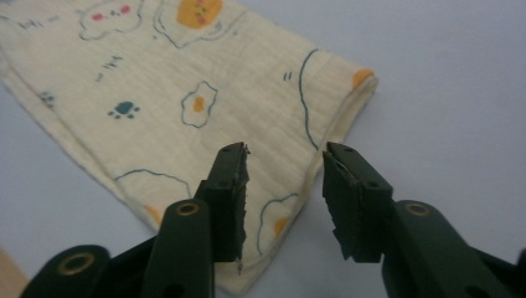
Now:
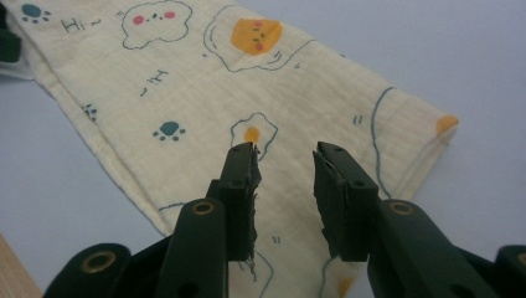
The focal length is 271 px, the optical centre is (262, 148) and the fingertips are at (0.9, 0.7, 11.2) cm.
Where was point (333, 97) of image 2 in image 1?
[265, 56]
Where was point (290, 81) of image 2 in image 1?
[229, 46]
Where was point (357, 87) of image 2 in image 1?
[288, 48]
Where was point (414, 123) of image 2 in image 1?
[335, 80]
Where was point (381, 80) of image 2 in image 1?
[308, 43]
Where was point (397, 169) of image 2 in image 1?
[323, 123]
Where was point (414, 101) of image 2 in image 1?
[335, 60]
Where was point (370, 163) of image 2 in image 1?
[300, 118]
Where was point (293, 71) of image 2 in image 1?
[231, 37]
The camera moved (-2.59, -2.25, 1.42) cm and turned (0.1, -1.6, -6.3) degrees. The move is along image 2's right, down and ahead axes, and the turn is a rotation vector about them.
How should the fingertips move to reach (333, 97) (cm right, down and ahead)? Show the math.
In image 1: (265, 56)
Lens distortion: small
With the camera's turn undone = (265, 56) rotated by (-0.1, 1.6, 6.3) degrees = (283, 58)
Parallax in x = 283 - 333 = -50 px
Pixels from centre = 283 - 262 = 21 px
Depth = (focal length * move right - pixels from centre * move ahead) / parallax = (271 * (-2.59) - 21 * 1.42) / (-50) = (-701.89 - 29.82) / (-50) = -731.71 / (-50) = 14.6 cm
Right of the camera = (x - centre x) * depth / focal length = (333 - 262) * 14.6 / 271 = 3.8 cm
Down from the camera = (y - centre y) * depth / focal length = (97 - 148) * 14.6 / 271 = -2.7 cm
Offset = (right, down, depth) - fingertips = (3.8, -2.7, 14.6) - (0.9, 0.7, 11.2) = (2.9, -3.4, 3.4) cm
Would the fingertips close on that exact spot? no
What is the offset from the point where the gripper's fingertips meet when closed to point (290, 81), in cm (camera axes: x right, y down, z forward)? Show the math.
In image 1: (229, 46)
Lens distortion: small
With the camera's turn undone = (229, 46) rotated by (-0.1, 1.6, 6.3) degrees = (248, 44)
Parallax in x = 248 - 290 = -42 px
Pixels from centre = 248 - 262 = -14 px
Depth = (focal length * move right - pixels from centre * move ahead) / parallax = (271 * (-2.59) - (-14) * 1.42) / (-42) = (-701.89 - (-19.88)) / (-42) = -682.01 / (-42) = 16.2 cm
Right of the camera = (x - centre x) * depth / focal length = (290 - 262) * 16.2 / 271 = 1.7 cm
Down from the camera = (y - centre y) * depth / focal length = (81 - 148) * 16.2 / 271 = -4.0 cm
Offset = (right, down, depth) - fingertips = (1.7, -4.0, 16.2) - (0.9, 0.7, 11.2) = (0.8, -4.7, 5.0) cm
Would the fingertips close on that exact spot? no
